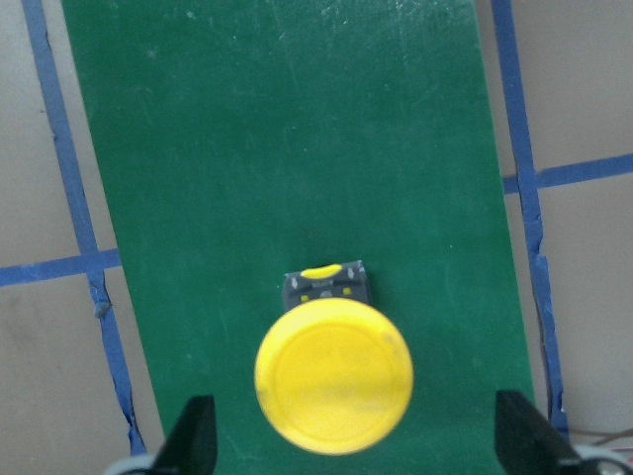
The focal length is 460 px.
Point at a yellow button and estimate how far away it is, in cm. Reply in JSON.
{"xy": [334, 370], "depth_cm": 14.3}
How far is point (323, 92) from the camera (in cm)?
17.3
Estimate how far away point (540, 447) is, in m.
0.114
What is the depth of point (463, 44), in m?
0.170
